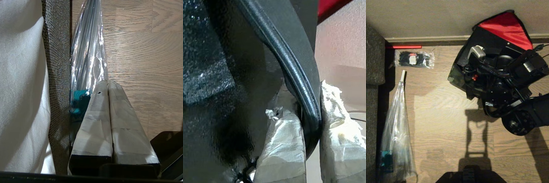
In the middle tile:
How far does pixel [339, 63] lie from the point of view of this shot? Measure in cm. 38.9 centimetres.
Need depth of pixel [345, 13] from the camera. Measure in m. 0.287 metres.
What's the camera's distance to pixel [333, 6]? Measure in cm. 28.9 centimetres.
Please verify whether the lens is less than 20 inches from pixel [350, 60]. Yes.
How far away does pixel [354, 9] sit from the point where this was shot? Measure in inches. 10.8 inches.
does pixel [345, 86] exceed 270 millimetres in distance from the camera Yes.
